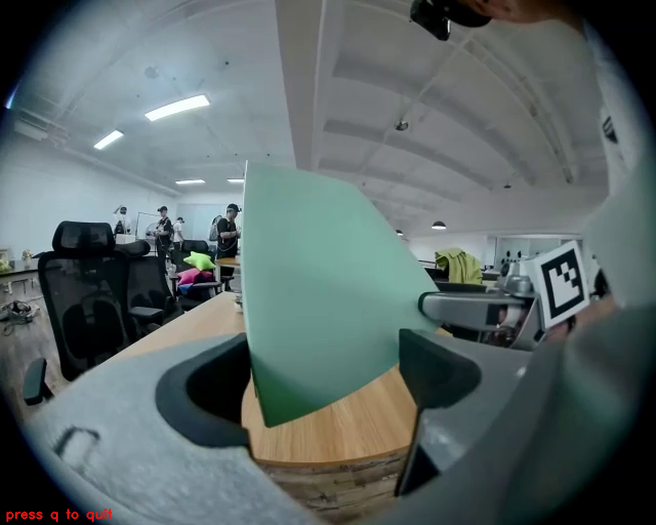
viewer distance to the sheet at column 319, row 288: 0.112 metres.
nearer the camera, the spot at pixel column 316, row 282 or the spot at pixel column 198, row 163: The spot at pixel column 316, row 282.
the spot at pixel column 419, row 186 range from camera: 4.560 metres.
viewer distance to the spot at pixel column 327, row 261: 0.123 metres.
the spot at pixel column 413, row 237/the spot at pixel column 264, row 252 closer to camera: The spot at pixel column 264, row 252.
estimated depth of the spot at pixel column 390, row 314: 0.119 metres.
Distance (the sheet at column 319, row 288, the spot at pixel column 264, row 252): 0.050 metres.
